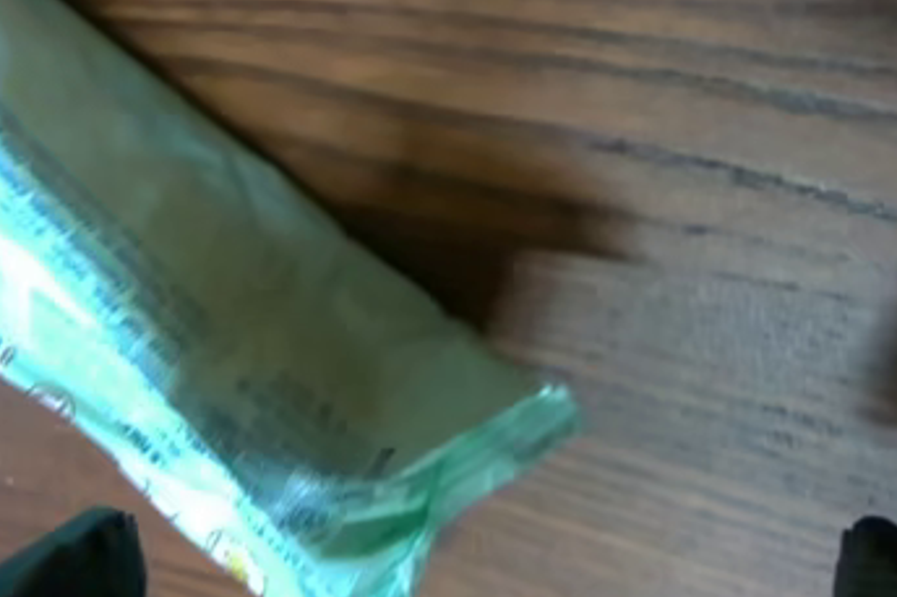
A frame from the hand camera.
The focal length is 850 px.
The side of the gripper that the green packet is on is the left.
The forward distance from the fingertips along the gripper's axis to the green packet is 0.9 in.
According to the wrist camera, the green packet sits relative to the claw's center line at 1.1 in up.
